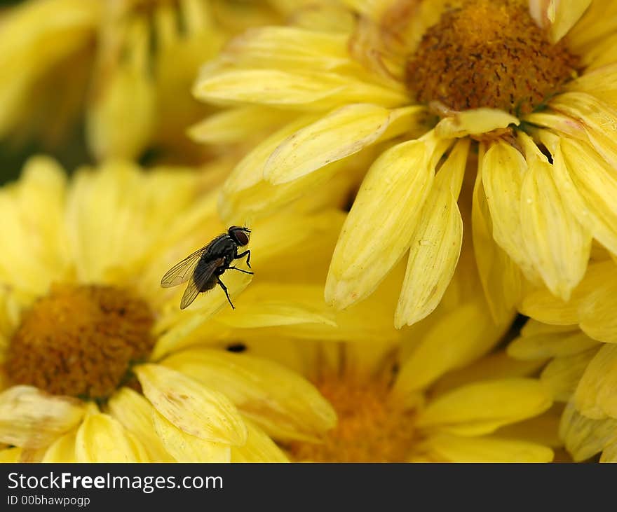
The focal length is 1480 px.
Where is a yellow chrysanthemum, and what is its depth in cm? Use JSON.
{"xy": [388, 370], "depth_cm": 13.5}
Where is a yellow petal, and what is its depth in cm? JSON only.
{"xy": [292, 90], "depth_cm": 12.2}
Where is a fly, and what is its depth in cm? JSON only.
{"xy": [209, 265], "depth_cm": 12.1}
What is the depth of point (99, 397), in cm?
12.8
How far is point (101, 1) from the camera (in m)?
0.165
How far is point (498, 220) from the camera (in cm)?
10.9
